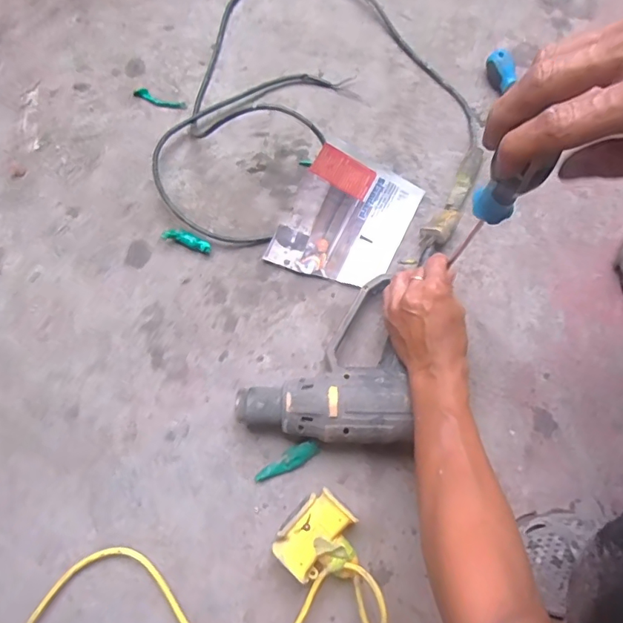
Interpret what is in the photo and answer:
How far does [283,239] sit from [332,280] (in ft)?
0.256

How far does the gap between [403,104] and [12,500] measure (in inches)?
26.08

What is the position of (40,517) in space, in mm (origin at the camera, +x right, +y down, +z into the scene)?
(-292, 222, 518)

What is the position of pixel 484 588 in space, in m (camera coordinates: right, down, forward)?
(0.111, 0.177, 0.306)

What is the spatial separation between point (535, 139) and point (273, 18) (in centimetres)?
54.5

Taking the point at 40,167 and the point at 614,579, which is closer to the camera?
the point at 614,579

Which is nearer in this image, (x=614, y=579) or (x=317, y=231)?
(x=614, y=579)

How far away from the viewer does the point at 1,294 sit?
0.564 metres

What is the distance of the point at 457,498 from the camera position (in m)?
0.361

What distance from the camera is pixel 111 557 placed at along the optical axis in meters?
0.497

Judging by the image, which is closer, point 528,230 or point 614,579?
point 614,579

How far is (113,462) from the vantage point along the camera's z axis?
52.5 centimetres

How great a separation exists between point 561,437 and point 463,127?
400mm

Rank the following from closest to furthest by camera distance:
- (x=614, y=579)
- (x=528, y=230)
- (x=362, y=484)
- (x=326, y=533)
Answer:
(x=614, y=579), (x=326, y=533), (x=362, y=484), (x=528, y=230)

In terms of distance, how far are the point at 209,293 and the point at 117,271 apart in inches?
4.46

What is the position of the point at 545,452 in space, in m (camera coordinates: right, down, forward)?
(0.265, 0.159, 0.543)

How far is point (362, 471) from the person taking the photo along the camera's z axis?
536 mm

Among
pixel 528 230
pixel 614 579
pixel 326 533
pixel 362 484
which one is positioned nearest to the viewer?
pixel 614 579

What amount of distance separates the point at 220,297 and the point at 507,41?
20.18 inches

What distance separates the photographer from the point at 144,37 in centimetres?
64.4

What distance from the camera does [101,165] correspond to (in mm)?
603

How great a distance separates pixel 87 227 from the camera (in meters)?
0.584

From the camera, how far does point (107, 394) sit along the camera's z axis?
0.539m
